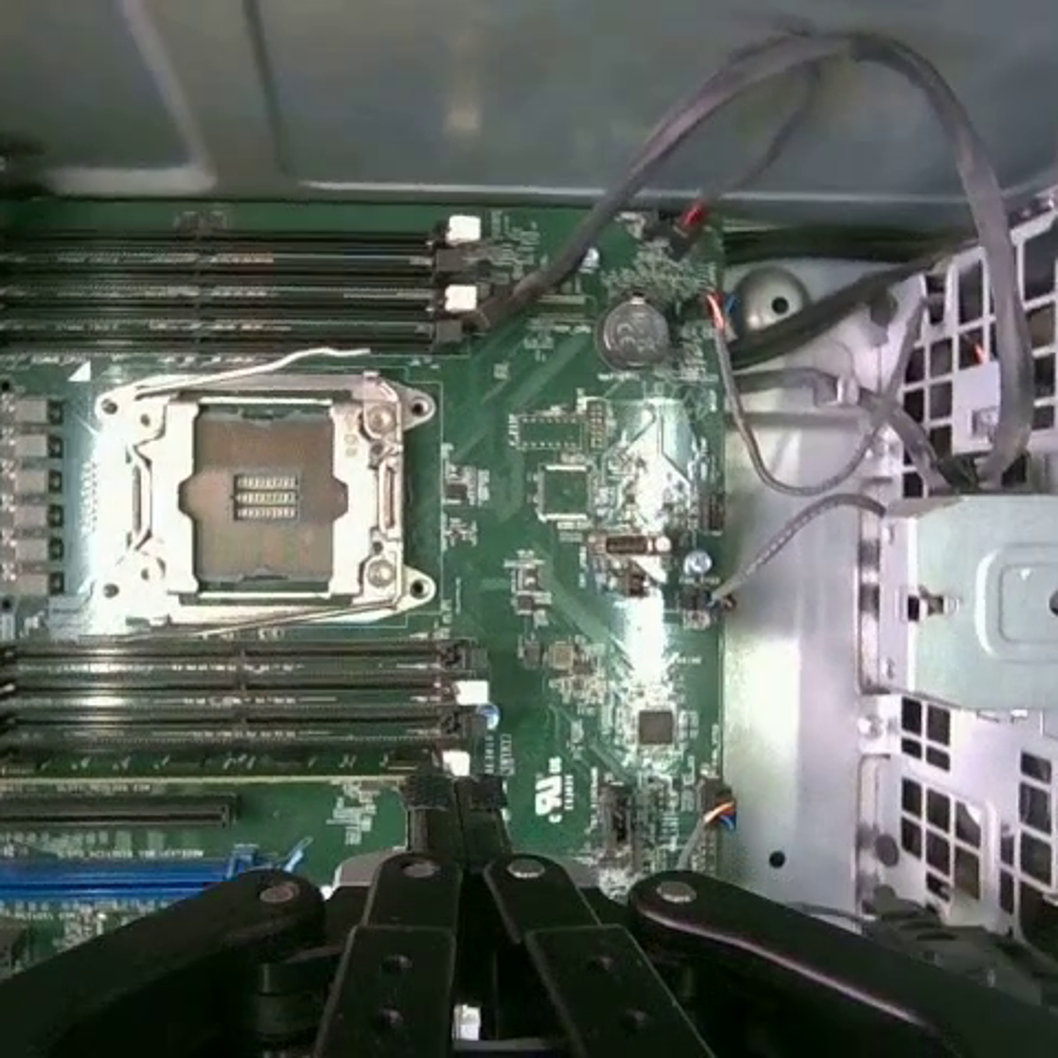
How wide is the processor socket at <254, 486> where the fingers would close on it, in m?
I'd say 0.092 meters.
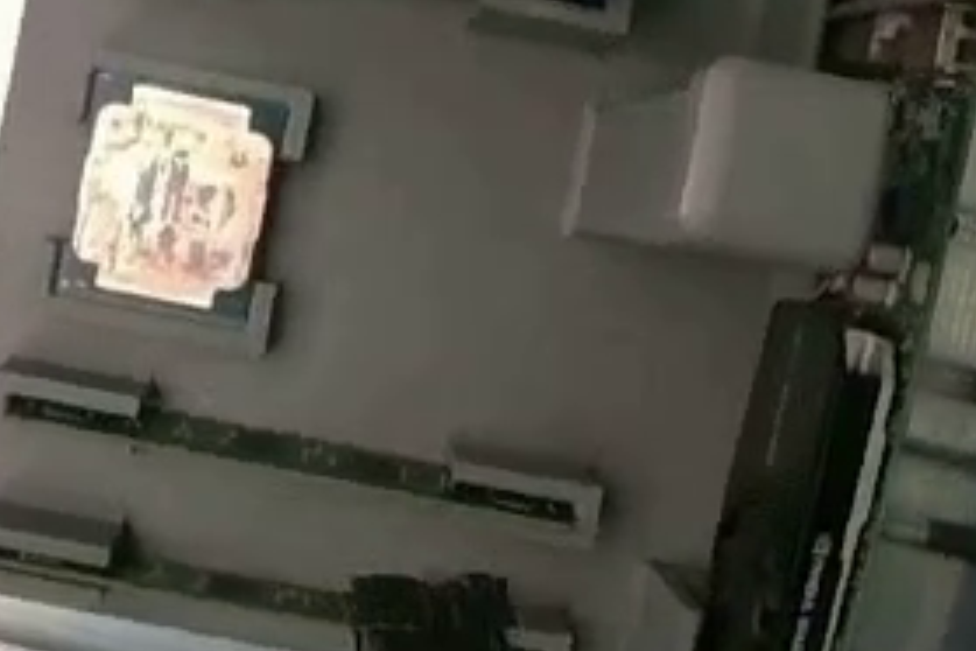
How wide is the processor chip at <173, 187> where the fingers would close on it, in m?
I'd say 0.044 meters.
